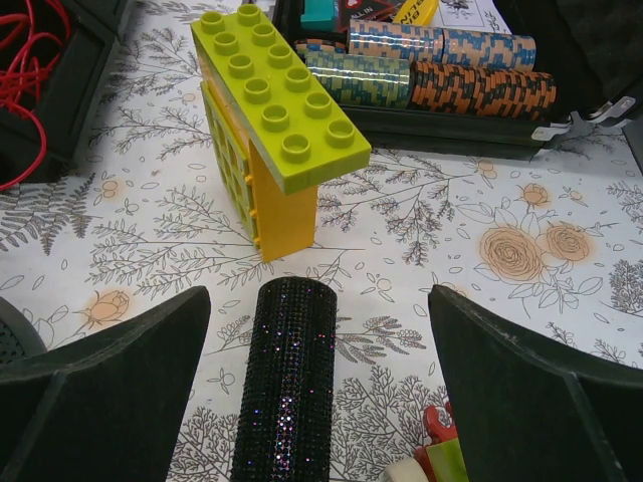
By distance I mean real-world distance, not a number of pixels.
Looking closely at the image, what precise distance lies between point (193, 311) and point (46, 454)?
0.223 feet

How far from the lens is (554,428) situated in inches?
2.73

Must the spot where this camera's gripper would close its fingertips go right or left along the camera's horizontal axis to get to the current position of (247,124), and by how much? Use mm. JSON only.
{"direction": "left", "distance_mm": 24}

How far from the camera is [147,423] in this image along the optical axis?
0.098m

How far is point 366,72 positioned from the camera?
251 millimetres

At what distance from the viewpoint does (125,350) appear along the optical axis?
87 millimetres

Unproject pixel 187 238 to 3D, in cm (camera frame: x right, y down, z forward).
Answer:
(-7.9, -0.4, 23.0)

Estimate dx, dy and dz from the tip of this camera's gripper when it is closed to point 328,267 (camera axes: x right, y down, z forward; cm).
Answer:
(0.5, -0.6, 7.8)

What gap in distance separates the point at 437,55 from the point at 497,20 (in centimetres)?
9.9

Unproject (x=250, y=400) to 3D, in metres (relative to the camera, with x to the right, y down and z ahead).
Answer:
(-0.029, 0.063, 0.160)

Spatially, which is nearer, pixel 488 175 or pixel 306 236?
pixel 306 236

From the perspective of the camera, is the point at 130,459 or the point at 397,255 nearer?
the point at 130,459

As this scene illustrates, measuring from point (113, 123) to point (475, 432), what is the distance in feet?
0.945

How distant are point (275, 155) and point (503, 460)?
0.336 feet

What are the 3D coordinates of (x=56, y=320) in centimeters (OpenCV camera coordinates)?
(-13.6, 3.9, 20.0)

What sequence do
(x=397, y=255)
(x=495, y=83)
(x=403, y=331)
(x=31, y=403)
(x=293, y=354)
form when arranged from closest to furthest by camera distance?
(x=31, y=403) < (x=293, y=354) < (x=403, y=331) < (x=397, y=255) < (x=495, y=83)

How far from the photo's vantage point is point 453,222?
0.822ft

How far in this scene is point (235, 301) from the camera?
21.2cm

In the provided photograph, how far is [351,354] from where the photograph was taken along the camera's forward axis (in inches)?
7.94

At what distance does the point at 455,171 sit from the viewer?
274mm

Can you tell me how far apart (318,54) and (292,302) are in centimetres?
17.1

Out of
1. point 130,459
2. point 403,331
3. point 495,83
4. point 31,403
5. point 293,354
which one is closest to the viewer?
point 31,403

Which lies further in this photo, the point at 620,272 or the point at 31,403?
the point at 620,272

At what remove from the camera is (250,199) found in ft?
0.591

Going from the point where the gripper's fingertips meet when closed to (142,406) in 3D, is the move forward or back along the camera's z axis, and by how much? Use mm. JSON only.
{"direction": "back", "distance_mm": 55}

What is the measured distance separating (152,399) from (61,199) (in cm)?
19.3

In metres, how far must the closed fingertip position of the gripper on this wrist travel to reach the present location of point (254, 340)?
0.045
